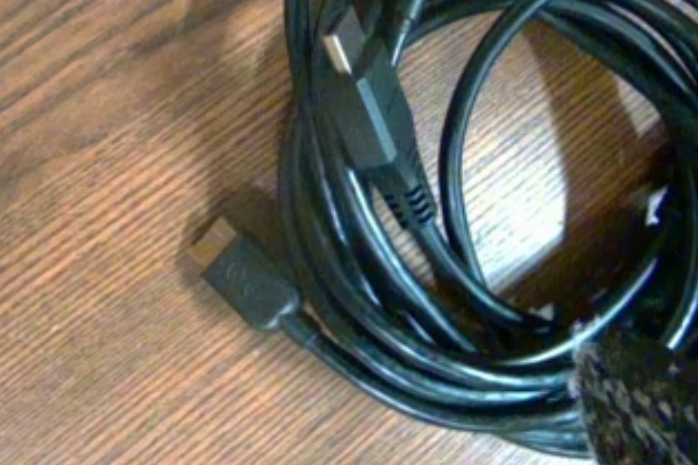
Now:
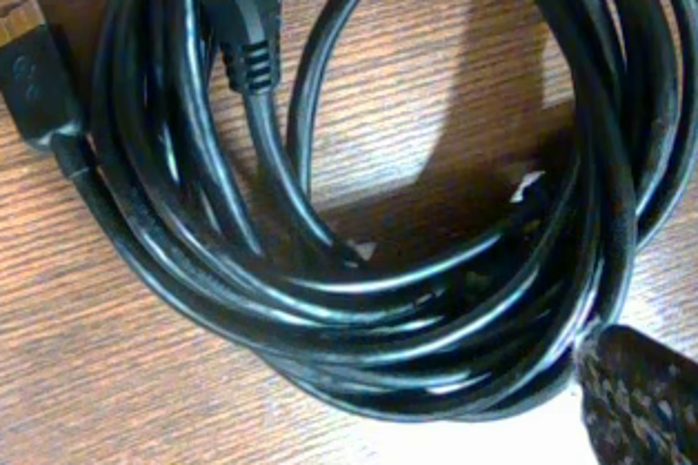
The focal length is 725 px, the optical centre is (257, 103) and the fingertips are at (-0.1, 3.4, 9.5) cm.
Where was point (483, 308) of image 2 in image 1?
[673, 324]
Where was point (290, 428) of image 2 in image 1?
out of view
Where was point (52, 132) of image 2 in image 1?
[277, 314]
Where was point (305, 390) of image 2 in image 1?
[549, 452]
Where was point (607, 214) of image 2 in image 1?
out of view
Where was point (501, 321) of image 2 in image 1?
[692, 330]
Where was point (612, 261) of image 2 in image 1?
out of view
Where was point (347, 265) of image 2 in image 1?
[540, 332]
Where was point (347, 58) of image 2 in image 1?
[469, 162]
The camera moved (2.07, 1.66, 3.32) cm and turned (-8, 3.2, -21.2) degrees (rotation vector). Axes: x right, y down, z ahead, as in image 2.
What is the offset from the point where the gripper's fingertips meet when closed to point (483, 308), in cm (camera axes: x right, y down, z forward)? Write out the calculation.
Same point in image 1: (673, 324)
Lens distortion: too large to triangulate
Depth ~ 15.2 cm
Right of the camera = (x - centre x) * depth / focal length = (483 - 257) * 15.2 / 725 = 4.7 cm
Down from the camera = (y - centre y) * depth / focal length = (308 - 103) * 15.2 / 725 = 4.3 cm
Offset = (right, down, depth) - fingertips = (4.7, 4.3, 15.2) - (-0.1, 3.4, 9.5) = (4.8, 0.9, 5.7) cm
Between the fingers? no
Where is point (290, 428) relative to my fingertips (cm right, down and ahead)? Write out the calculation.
Same point in image 1: out of view, so can't triangulate
Depth ~ 17.2 cm
Right of the camera = (x - centre x) * depth / focal length = (290 - 257) * 17.2 / 725 = 0.8 cm
Down from the camera = (y - centre y) * depth / focal length = (428 - 103) * 17.2 / 725 = 7.7 cm
Offset = (right, down, depth) - fingertips = (0.8, 7.7, 17.2) - (-0.1, 3.4, 9.5) = (0.9, 4.3, 7.7) cm
Between the fingers? no
